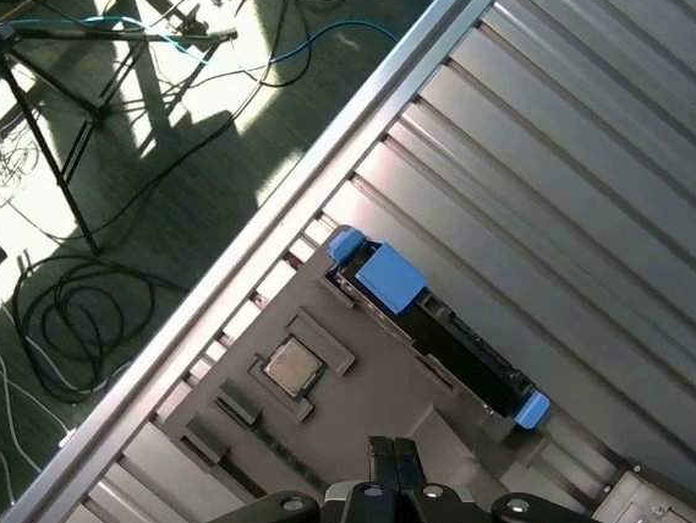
[INFO] the matte grey tray at (367, 391) depth value: 0.36 m.
[INFO] sensor-to-disk at (440, 328) distance: 0.22 m.
[INFO] the matte grey tray at (367, 391) to the surface at (376, 225) dist: 0.13 m.
[INFO] closest between the surface at (236, 321) and the surface at (26, 112): The surface at (236, 321).
[INFO] the square chip at (291, 365) depth value: 0.35 m.
[INFO] estimated 3D distance, the square chip at (291, 365) to the disk at (440, 328): 0.17 m.
[INFO] the surface at (694, 142) depth: 0.38 m.
[INFO] the surface at (322, 464) range from camera: 0.36 m.
